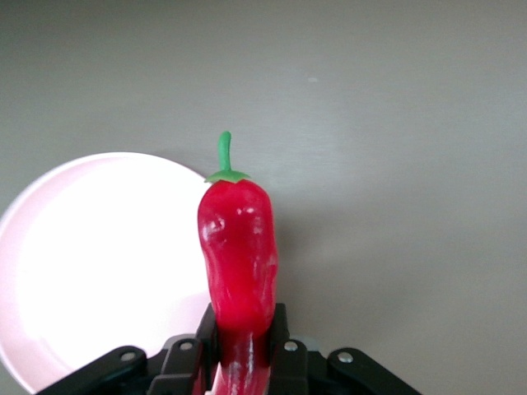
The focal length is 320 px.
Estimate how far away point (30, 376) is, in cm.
23.3
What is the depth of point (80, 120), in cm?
25.1
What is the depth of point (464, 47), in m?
0.25
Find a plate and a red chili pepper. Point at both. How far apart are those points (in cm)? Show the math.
Plate: at (103, 273), depth ≈ 24.5 cm
Red chili pepper: at (235, 211), depth ≈ 12.6 cm
Gap in the image plane ≈ 12.5 cm
Depth gap = 24.5 - 12.6 = 11.9 cm
Straight-line distance = √(gap in the image plane² + depth gap²) = √(12.5² + 11.9²) = 17.3 cm
